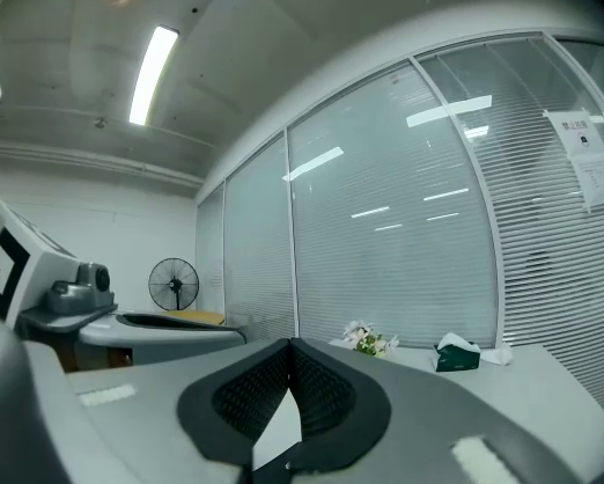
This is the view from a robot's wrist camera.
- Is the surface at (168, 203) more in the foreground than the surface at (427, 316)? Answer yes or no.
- no
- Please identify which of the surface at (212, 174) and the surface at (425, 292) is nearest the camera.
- the surface at (425, 292)
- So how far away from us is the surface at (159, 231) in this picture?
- 230 cm
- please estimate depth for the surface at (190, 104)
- 195 cm
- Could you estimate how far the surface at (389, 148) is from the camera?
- 82 cm
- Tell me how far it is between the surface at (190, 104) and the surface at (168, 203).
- 162 cm
